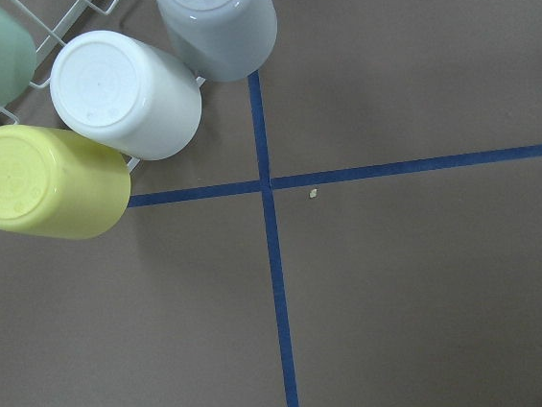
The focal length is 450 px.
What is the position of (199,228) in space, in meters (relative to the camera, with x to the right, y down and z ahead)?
(-0.062, 0.022, 0.381)

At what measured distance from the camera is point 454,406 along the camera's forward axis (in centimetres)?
36.7

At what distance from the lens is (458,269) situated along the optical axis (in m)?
0.37

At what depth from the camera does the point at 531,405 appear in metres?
0.36

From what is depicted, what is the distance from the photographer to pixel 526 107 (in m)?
0.37

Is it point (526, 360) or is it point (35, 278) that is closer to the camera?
point (526, 360)

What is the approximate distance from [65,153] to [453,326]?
31.7 cm

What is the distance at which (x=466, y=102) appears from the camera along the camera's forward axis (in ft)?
1.22

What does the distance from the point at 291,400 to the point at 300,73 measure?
0.905 ft

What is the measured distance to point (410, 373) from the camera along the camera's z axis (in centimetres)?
36.9

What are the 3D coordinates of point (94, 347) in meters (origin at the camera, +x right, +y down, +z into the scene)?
(-0.153, 0.125, 0.384)

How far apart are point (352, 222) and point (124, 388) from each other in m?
0.24

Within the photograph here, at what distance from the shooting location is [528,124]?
369 millimetres

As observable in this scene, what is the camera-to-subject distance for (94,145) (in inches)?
10.67

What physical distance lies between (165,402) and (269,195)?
7.80 inches

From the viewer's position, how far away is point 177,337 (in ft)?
1.25

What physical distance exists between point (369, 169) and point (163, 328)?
222 mm

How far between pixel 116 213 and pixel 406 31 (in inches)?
10.86

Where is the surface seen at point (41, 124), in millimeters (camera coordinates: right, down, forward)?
(-203, -70, 390)
